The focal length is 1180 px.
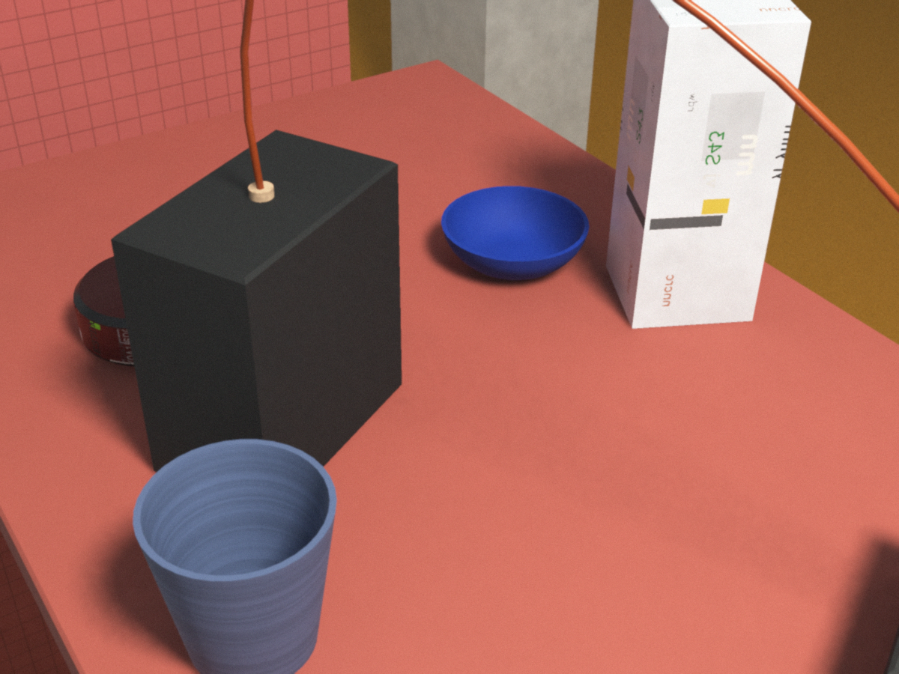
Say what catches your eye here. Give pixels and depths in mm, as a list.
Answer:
- bowl (515,231): 823 mm
- box (700,159): 674 mm

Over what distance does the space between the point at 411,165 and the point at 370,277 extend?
0.314 metres

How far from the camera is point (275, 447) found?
0.523 m

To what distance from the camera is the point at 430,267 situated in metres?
0.795

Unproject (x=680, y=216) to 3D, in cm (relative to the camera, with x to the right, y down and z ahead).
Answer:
(13.5, -7.0, 69.5)

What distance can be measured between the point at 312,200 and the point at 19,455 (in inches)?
8.75

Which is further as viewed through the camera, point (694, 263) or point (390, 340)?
point (694, 263)

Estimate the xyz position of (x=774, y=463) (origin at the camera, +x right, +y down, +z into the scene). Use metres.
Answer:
(0.175, 0.069, 0.640)

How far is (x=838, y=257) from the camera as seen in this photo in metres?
2.481

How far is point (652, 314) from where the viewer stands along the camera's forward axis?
0.734 metres

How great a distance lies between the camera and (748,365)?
71.1 centimetres

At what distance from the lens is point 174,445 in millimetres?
606

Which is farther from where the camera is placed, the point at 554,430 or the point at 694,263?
the point at 694,263

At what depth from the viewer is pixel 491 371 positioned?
2.308 ft

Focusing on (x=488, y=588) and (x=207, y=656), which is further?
(x=488, y=588)

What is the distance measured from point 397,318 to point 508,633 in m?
0.193

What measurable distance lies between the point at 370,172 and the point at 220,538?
0.193 meters

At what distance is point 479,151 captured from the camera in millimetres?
932
